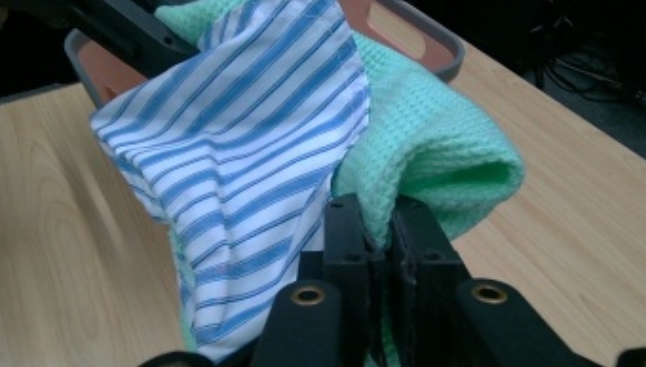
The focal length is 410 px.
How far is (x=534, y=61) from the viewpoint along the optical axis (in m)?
1.659

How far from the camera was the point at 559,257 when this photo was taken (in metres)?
0.309

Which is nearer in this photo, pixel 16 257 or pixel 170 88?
pixel 170 88

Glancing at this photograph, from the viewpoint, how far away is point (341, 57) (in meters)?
0.117

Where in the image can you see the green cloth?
[439, 143]

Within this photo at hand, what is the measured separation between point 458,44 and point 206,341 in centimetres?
31.2

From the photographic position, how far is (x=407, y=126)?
0.096 meters

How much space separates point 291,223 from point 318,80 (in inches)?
1.66

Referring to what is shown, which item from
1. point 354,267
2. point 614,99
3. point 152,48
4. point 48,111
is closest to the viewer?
point 354,267

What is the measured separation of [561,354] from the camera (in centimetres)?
5.3

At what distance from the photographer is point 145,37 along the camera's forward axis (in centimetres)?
14.6

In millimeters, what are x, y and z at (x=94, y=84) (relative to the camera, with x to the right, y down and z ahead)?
(-153, -66, 283)

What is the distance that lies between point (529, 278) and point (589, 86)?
170.7 cm

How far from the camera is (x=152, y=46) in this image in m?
0.148

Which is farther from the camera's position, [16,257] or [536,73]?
[536,73]

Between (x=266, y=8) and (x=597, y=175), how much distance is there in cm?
37.1

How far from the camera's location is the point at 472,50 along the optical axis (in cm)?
50.3

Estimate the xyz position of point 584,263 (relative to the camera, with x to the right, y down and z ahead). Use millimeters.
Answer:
(201, 61, 307)
